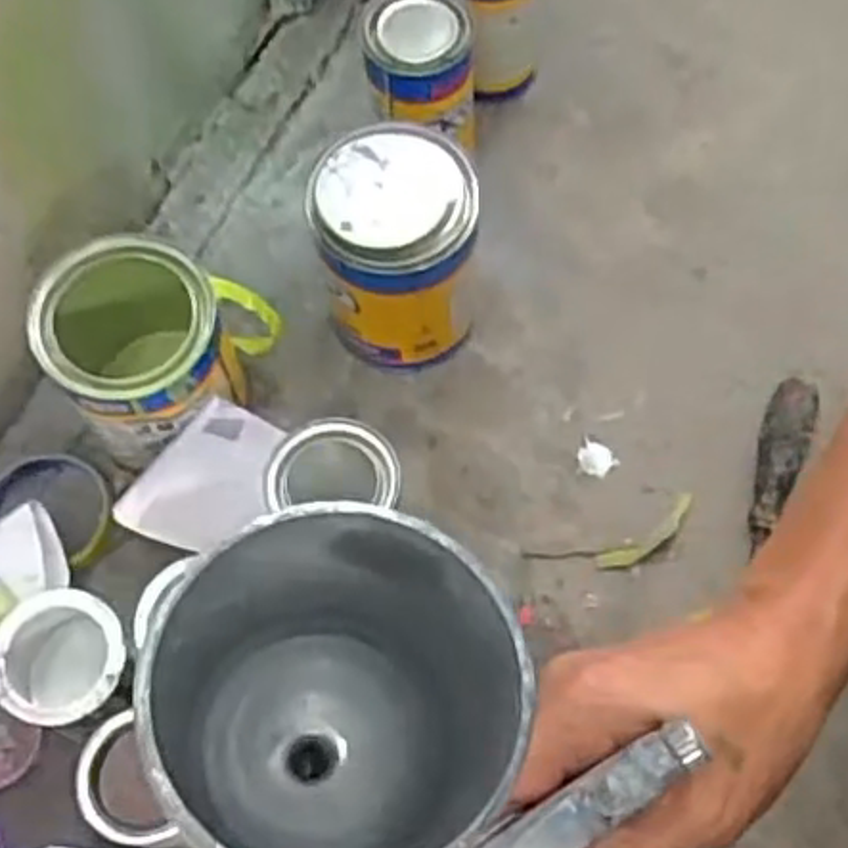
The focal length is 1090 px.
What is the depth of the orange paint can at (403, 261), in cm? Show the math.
Edges: (392, 122), (392, 367)
Actual size ~ 16.3 cm
Size in pixels = 367 - 122 = 245 px
Distance from the camera = focal length * actual size / size in pixels = 1090 * 16.3 / 245 = 72.5 cm
